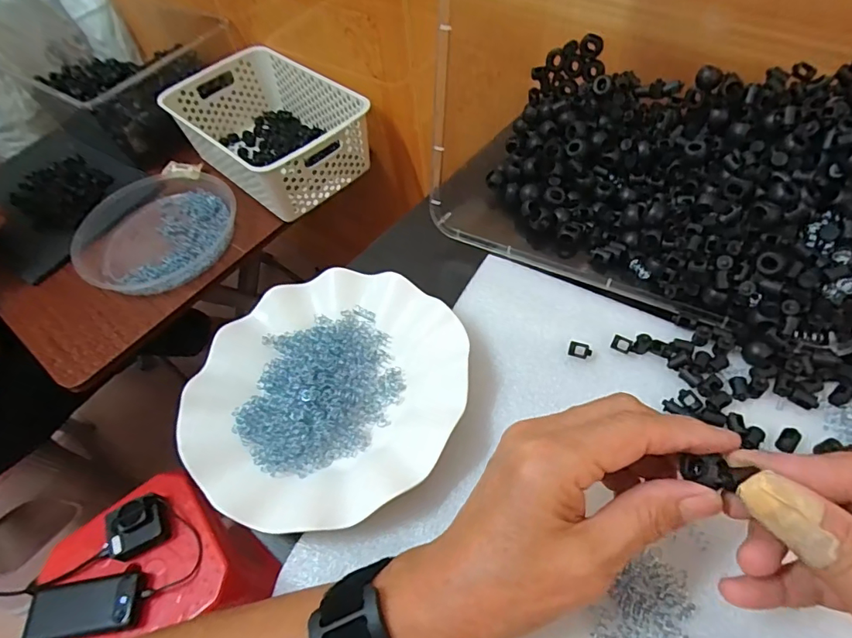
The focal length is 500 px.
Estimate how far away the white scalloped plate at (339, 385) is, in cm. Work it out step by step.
Edge pixels: (179, 401), (466, 401)
Real span ≈ 18.8 cm
Apparent span = 466 - 179 = 287 px
Distance = focal length · real span / apparent span = 500 · 18.8 / 287 = 32.8 cm
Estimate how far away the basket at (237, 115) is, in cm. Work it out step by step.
Edge pixels: (205, 68), (352, 182)
Real span ≈ 29.8 cm
Apparent span = √((352 - 205)² + (182 - 68)²) = 186 px
Distance = focal length · real span / apparent span = 500 · 29.8 / 186 = 80.1 cm
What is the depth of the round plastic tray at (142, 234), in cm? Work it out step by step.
Edge pixels: (76, 270), (235, 196)
Real span ≈ 26.4 cm
Apparent span = √((235 - 76)² + (270 - 196)²) = 175 px
Distance = focal length · real span / apparent span = 500 · 26.4 / 175 = 75.4 cm
